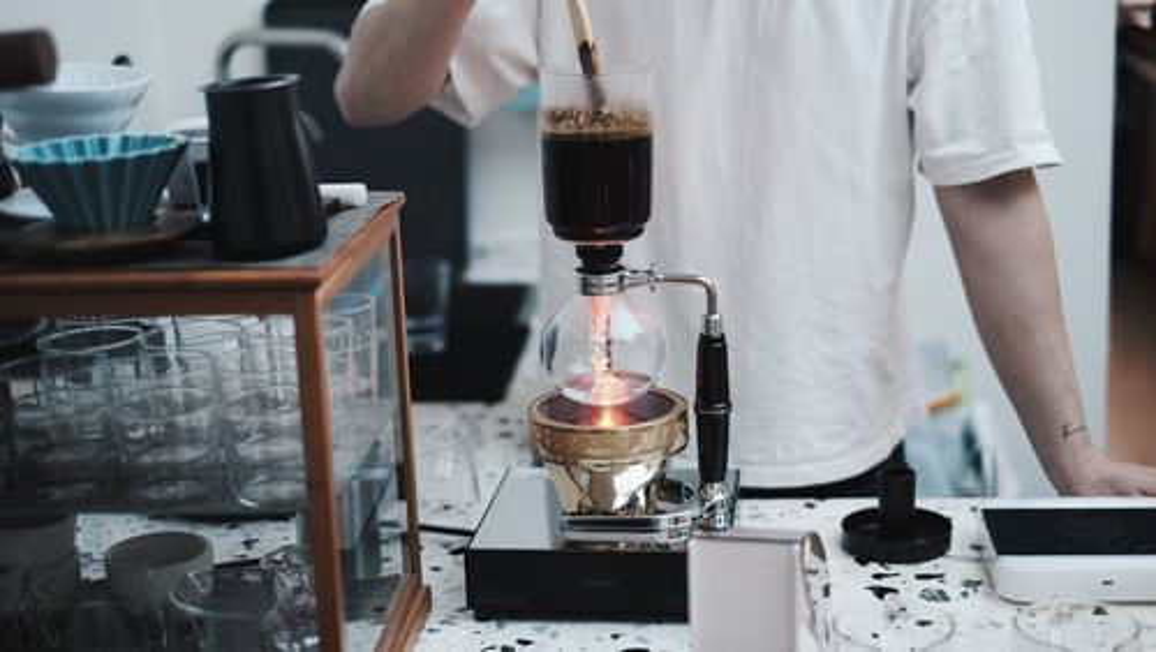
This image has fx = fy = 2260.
direct distance the drinking glass located at 264,447–the glass flask located at 602,350 (feet): 1
3D distance between the siphon coffee maker located at 604,394 and the point at 1025,525 (feet): 1
measured depth of the drinking glass located at 264,447 (feet): 5
the glass flask distance from lens (feet): 6
camera-nearest of the siphon coffee maker and the point at 794,285: siphon coffee maker
camera depth of the point at 280,267 (feet): 5
